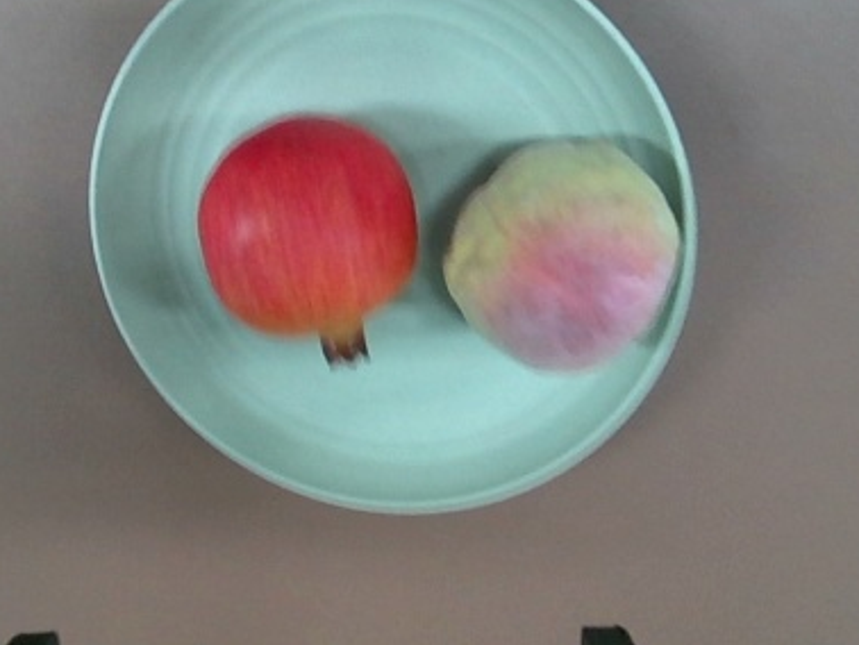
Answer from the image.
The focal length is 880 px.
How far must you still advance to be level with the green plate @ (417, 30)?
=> ~6.5 in
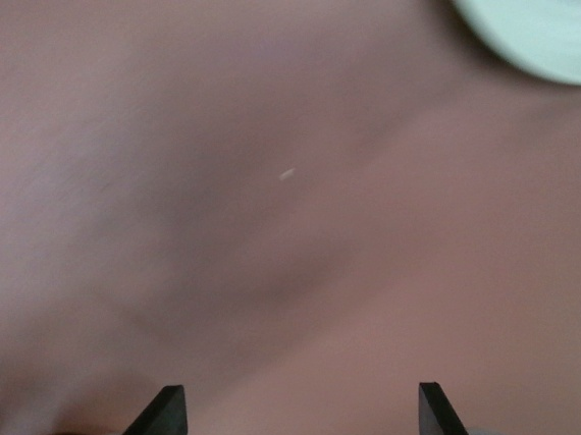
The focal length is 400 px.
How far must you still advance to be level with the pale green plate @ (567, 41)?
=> ~2.8 in
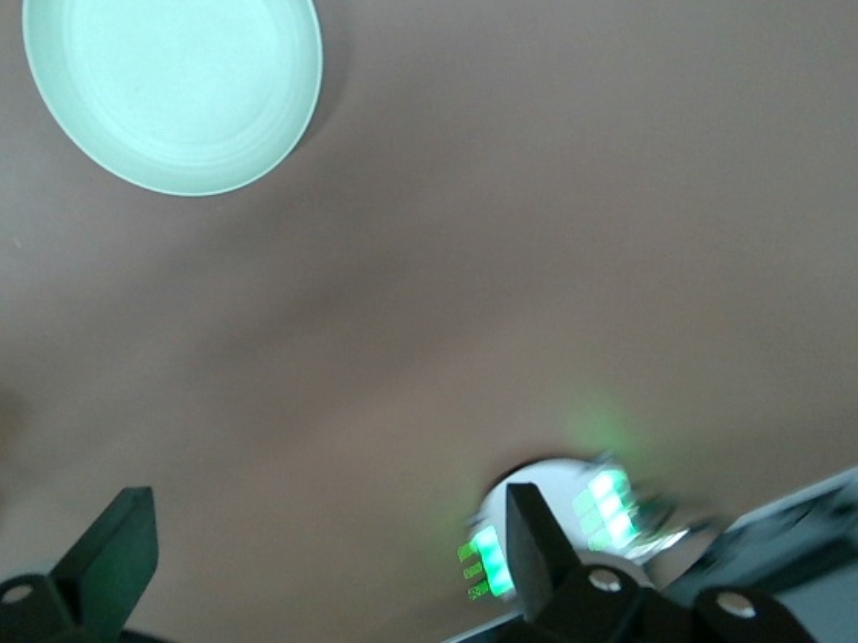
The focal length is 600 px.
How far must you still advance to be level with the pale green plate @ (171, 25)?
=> ~12.8 in
